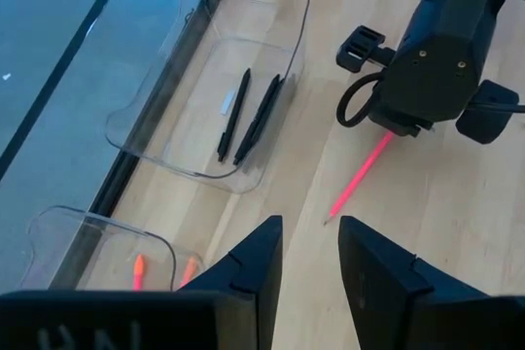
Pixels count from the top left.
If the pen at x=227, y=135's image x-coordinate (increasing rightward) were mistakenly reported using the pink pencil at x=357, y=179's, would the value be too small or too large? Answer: too large
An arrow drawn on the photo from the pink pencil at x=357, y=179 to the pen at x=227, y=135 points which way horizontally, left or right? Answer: left
